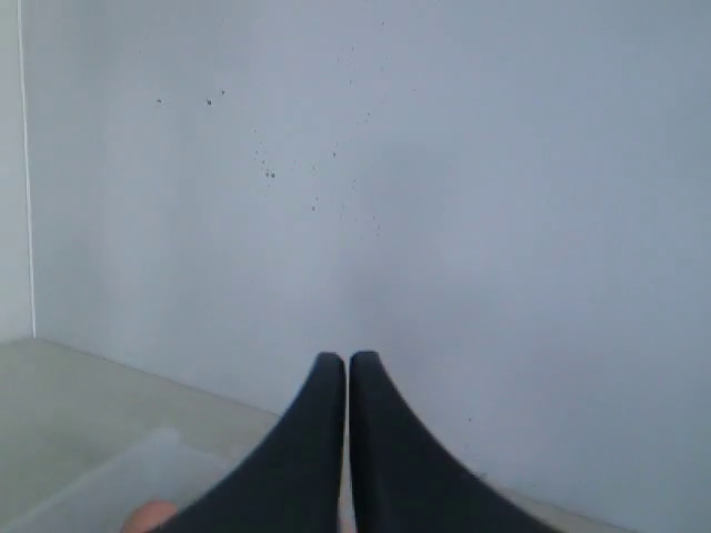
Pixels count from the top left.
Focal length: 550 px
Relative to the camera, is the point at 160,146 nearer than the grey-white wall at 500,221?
no
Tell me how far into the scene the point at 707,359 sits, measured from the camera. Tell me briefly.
Approximately 47.3 cm.
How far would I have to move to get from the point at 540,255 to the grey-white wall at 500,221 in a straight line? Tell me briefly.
Roughly 4.9 cm in a straight line.
